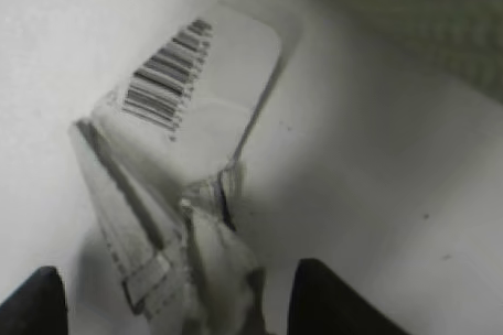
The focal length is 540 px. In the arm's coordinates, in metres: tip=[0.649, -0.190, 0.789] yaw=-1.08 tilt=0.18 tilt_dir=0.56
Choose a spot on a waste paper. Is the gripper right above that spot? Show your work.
Waste paper: at (183, 247)
Where the gripper would land: (179, 307)
Error right in the image ≈ 0.000 m
Error up in the image ≈ 0.016 m
Image right, in the arm's axes = (cos(yaw), sin(yaw)) = (cos(-1.08), sin(-1.08)) = (0.471, -0.882)
Image up, in the arm's axes = (-sin(yaw), cos(yaw)) = (0.882, 0.471)
Move = error right × image right + error up × image up = 0.000 × (0.471, -0.882) + 0.016 × (0.882, 0.471) = (0.014, 0.008) m
Goal = tip + move = (0.649, -0.190) + (0.014, 0.008) = (0.663, -0.182) m
Distance to move = √(0.014² + 0.008²) = 0.016 m
Lined up (within 0.02 m)? 0.016 < 0.02, so yes
